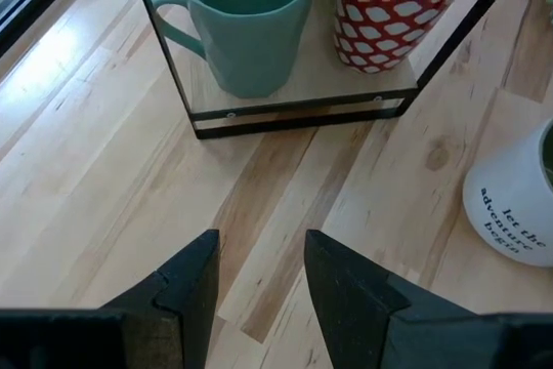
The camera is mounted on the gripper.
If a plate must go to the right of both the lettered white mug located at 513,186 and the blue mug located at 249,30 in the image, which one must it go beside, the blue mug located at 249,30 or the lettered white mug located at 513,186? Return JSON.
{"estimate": "the lettered white mug"}
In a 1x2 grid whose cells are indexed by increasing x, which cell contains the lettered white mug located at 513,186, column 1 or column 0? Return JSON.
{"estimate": "column 1"}
